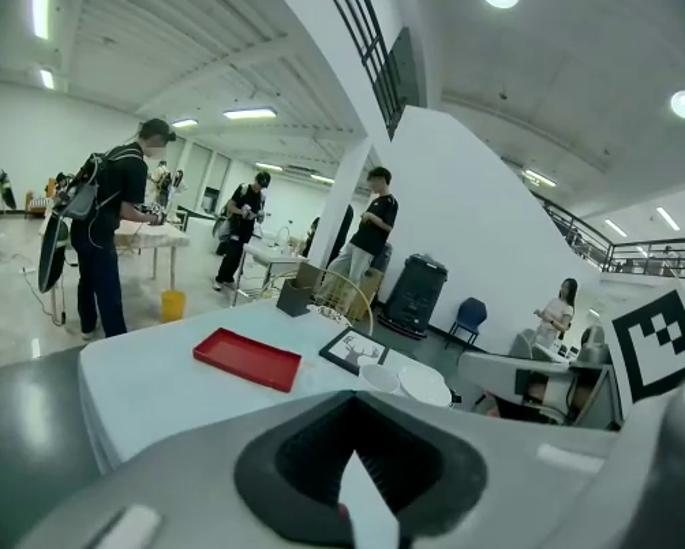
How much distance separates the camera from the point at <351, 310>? 2.50 meters
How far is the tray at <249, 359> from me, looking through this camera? 0.37 meters
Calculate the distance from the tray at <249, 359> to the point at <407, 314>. 2.40 meters
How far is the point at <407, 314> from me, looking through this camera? 2.52 meters
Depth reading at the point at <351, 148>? 2.55 meters
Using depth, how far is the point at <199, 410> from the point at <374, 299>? 2.94 meters
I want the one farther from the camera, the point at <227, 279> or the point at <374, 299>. The point at <374, 299>
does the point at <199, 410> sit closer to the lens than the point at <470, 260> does Yes
